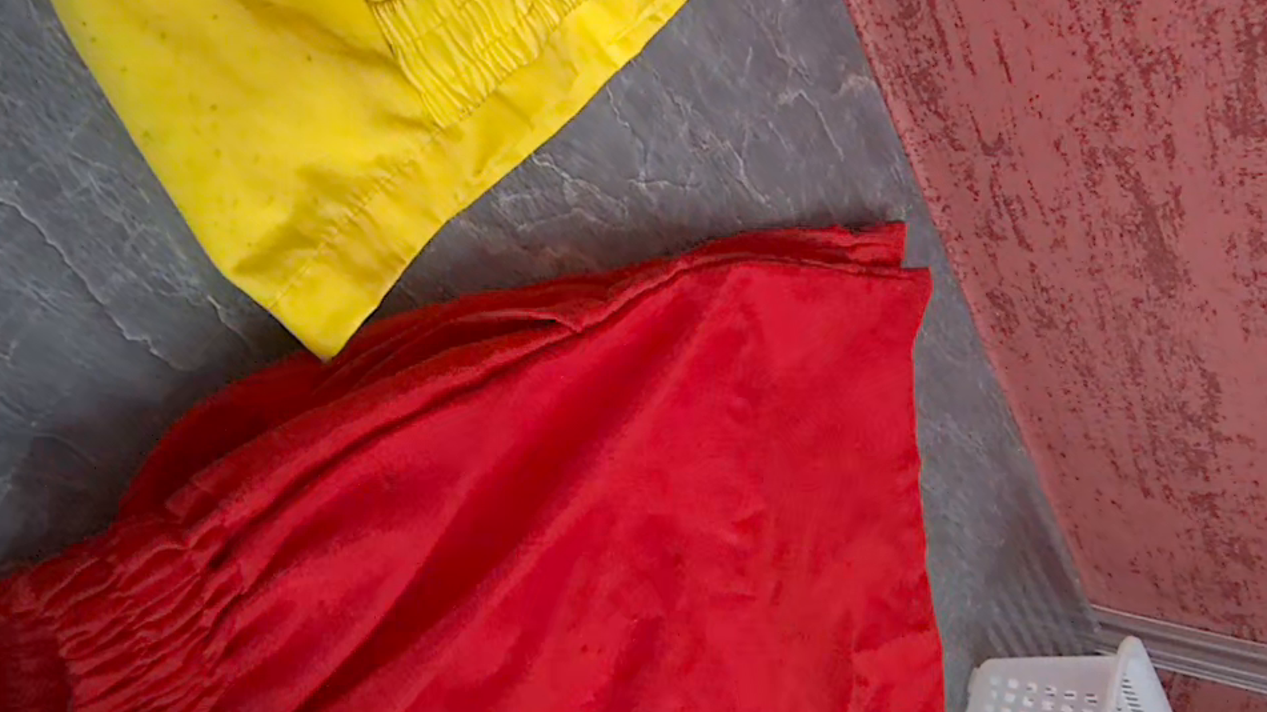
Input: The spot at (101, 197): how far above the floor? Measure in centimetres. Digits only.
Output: 0.0
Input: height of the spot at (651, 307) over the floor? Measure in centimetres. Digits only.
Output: 3.5
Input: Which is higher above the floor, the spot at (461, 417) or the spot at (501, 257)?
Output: spot at (461, 417)
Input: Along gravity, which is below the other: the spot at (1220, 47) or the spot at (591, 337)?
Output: spot at (591, 337)
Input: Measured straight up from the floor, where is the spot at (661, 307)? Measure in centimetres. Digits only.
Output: 3.5
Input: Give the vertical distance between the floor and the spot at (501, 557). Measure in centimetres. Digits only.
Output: 3.9
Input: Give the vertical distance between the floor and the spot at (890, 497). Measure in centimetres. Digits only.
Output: 3.2
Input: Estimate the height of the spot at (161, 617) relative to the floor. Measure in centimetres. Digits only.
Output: 4.3
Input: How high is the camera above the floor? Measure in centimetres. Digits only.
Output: 27.0
